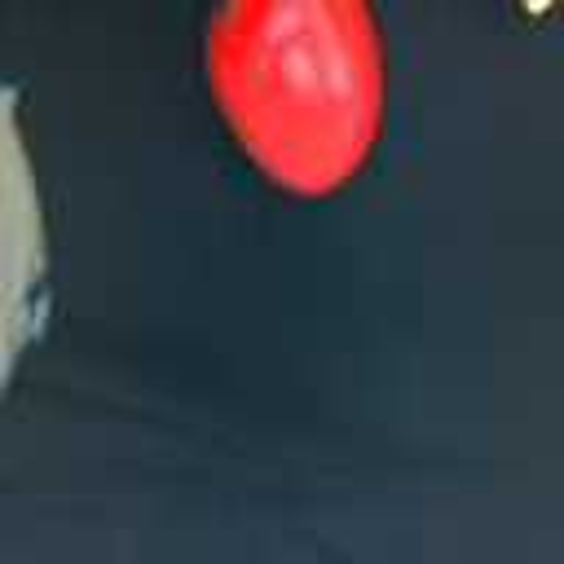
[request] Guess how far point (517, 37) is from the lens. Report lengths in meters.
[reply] 0.179
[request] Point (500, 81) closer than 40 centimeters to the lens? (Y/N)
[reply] Y
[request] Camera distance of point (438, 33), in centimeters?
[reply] 17.9
